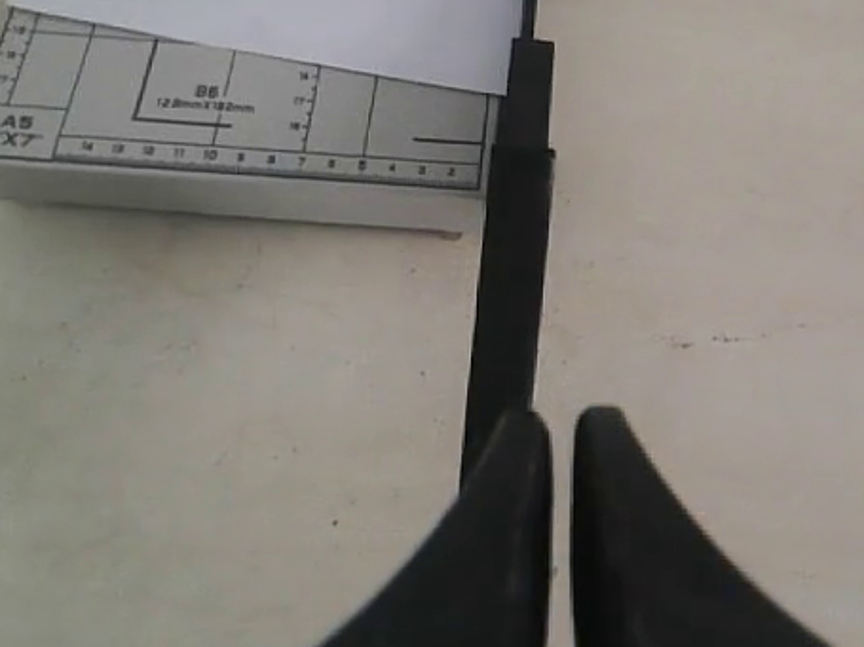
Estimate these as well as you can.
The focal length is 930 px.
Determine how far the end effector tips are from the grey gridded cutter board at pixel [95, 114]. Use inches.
About 11 inches from the grey gridded cutter board.

